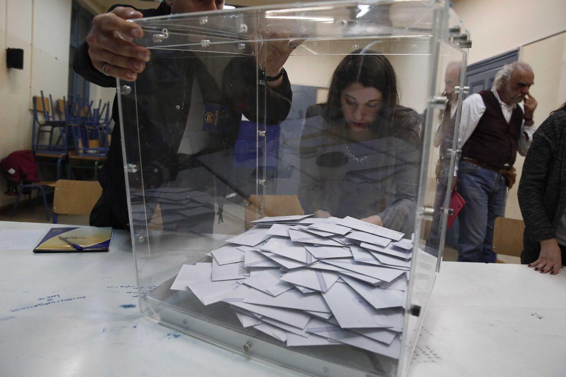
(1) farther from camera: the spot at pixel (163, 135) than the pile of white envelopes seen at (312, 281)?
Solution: Yes.
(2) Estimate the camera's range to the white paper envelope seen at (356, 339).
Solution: About 76.3cm.
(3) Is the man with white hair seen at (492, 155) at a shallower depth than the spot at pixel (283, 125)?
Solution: No.
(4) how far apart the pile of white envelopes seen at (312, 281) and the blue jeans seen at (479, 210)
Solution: About 191.4cm.
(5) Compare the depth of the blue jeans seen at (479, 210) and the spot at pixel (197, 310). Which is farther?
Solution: The blue jeans seen at (479, 210).
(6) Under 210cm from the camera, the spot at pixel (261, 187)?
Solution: Yes.
